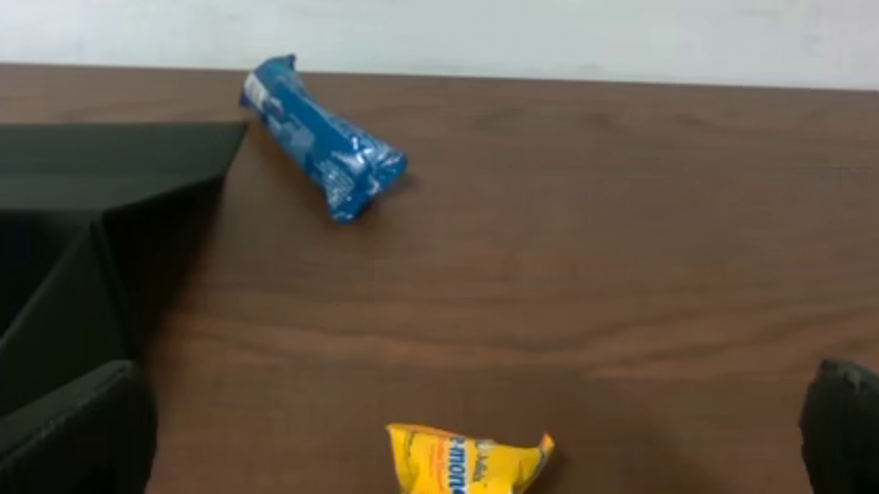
the blue snack packet L/R:
Left.
the blue snack packet camera distance:
0.42 m.
